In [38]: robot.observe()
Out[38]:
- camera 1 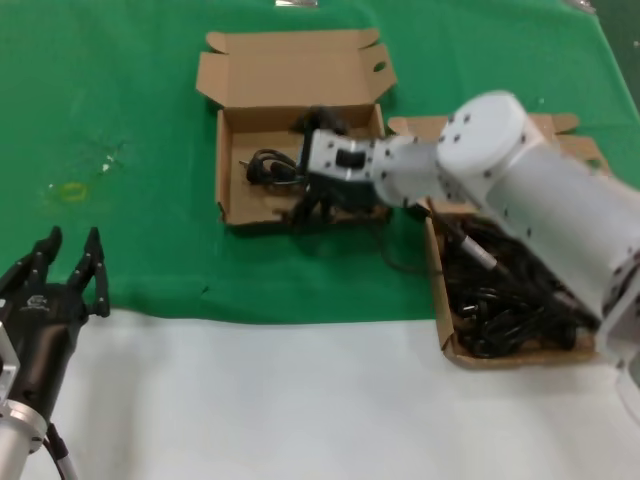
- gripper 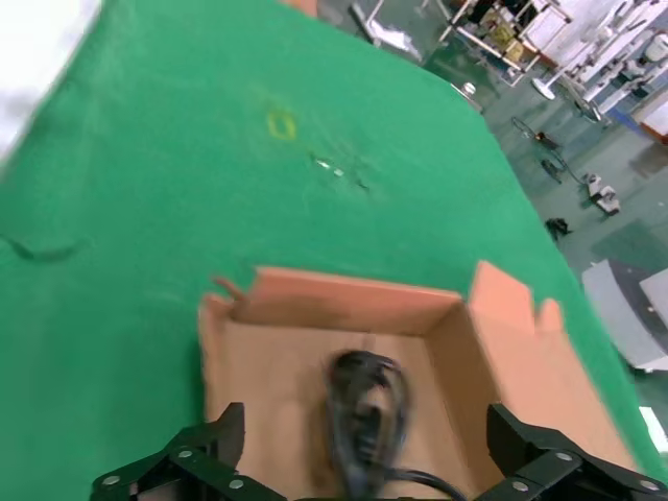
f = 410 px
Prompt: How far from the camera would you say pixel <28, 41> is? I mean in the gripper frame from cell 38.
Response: About 0.328 meters

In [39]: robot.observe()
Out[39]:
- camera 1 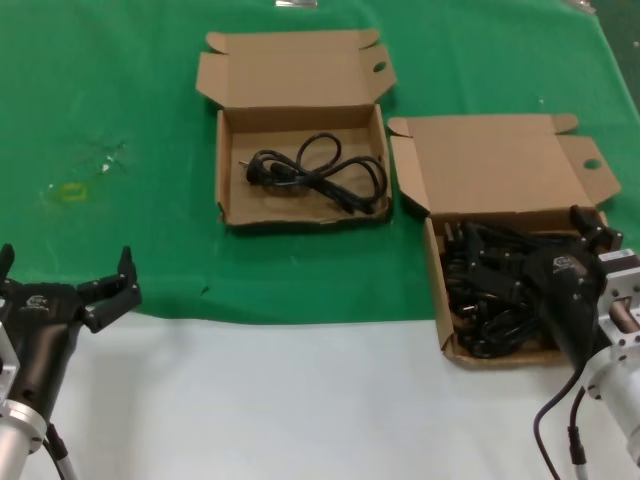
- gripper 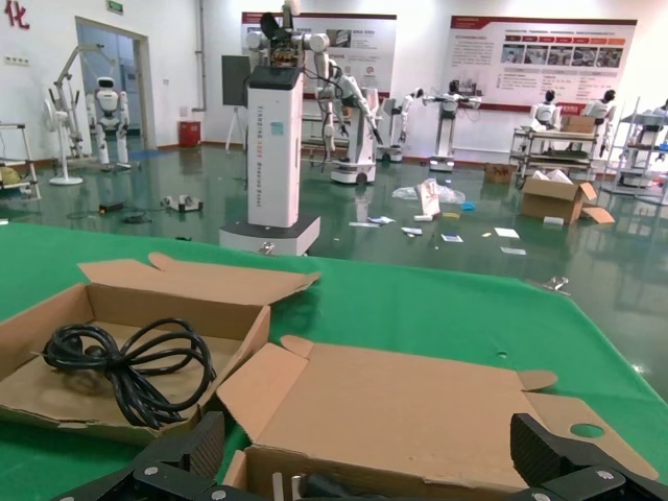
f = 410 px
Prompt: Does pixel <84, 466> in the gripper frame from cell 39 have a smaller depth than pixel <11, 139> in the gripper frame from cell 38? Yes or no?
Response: No

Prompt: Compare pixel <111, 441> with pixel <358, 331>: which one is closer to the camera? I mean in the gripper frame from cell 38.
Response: Pixel <111, 441>

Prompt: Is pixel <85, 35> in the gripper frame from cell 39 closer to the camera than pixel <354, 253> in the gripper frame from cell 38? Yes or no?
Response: No

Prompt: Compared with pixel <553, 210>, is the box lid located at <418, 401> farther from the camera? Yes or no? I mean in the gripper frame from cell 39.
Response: No

